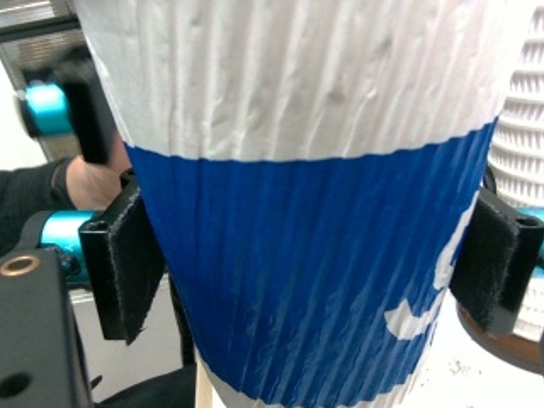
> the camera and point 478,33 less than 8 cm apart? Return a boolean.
True
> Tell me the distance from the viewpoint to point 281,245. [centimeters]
6.2 cm
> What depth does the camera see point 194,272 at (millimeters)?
71 mm
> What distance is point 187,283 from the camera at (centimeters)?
7.4 cm
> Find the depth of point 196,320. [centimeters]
8.1 cm
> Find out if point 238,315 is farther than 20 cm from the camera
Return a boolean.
False
